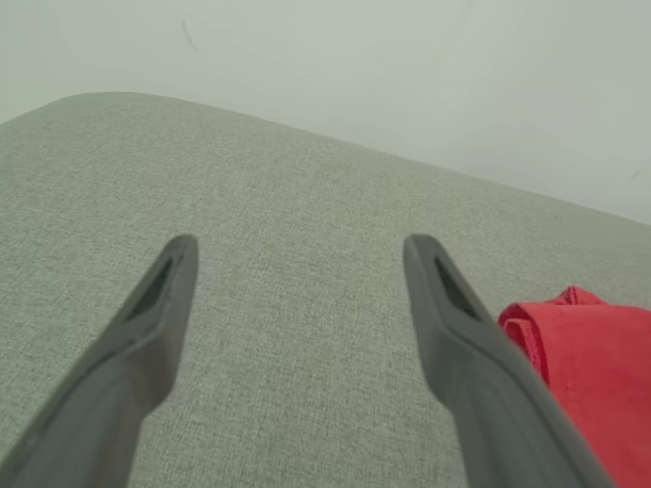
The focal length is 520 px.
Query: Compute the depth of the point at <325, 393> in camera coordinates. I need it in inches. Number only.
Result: 8.7
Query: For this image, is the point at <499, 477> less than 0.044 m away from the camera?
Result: No
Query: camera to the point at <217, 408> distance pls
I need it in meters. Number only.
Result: 0.207
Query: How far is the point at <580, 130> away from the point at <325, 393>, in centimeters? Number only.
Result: 50.8
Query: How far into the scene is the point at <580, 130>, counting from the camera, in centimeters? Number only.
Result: 59.4
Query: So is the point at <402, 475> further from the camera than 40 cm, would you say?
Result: No
